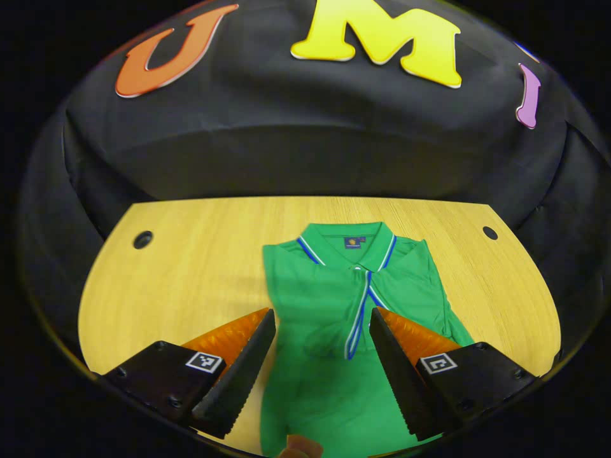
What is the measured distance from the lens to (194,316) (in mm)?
237

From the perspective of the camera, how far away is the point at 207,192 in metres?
0.426

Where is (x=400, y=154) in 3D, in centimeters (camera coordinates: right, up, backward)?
(19.0, 17.4, -35.7)

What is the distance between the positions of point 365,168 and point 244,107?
27.5 cm

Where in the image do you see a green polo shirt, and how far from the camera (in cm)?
(330, 318), 23.6 cm

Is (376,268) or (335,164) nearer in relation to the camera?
(376,268)

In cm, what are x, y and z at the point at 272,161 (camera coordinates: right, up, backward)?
(-6.7, 14.9, -37.7)

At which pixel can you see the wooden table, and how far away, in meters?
[190, 280], 0.281 meters

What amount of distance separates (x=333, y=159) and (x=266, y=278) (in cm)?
27.4

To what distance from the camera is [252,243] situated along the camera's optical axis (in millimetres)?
344

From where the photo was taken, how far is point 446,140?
0.316 m

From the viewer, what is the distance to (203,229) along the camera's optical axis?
0.365 metres

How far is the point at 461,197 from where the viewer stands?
1.376ft

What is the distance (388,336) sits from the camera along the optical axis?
97 millimetres

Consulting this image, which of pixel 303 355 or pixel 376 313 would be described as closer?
pixel 376 313

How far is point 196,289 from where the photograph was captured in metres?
0.270

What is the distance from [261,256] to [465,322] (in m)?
0.351

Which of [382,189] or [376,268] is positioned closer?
[376,268]

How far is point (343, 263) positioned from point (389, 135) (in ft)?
0.924
